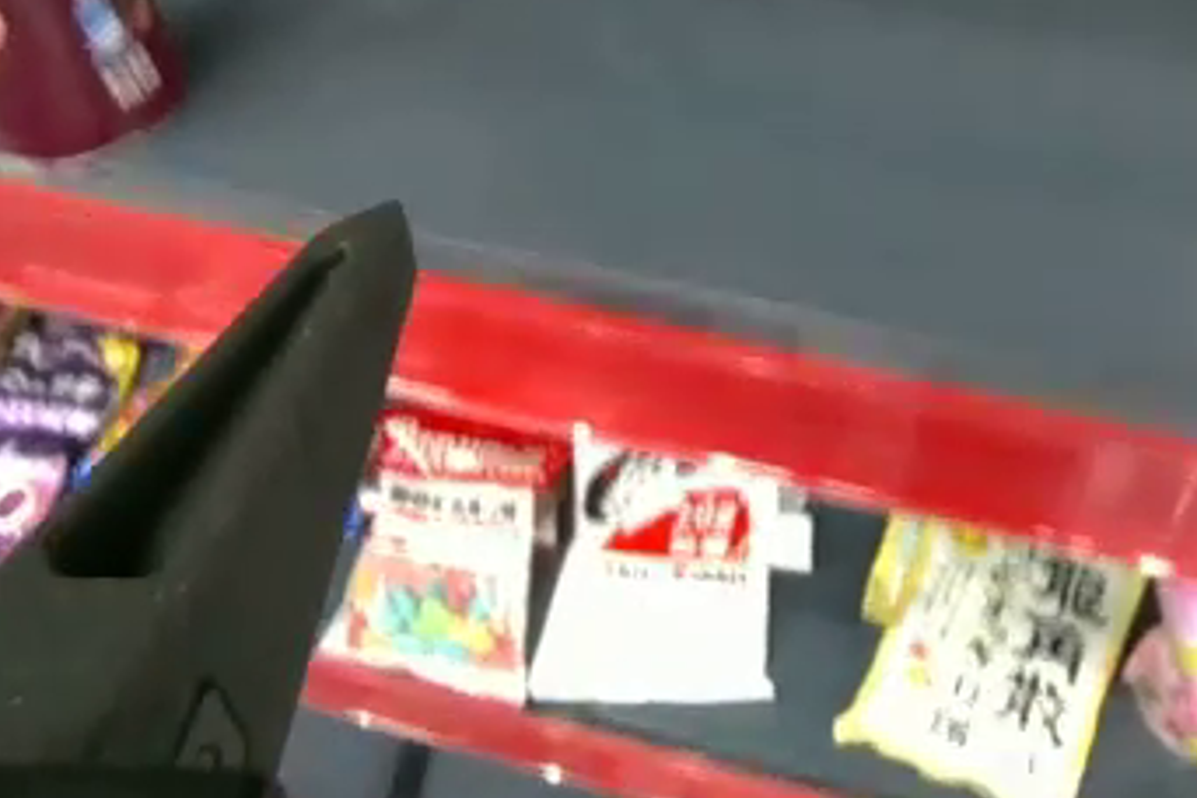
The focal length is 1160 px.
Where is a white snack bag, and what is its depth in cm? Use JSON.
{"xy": [659, 621], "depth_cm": 67.2}
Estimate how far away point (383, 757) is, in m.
1.045
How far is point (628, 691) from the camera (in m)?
0.661
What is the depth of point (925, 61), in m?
0.380
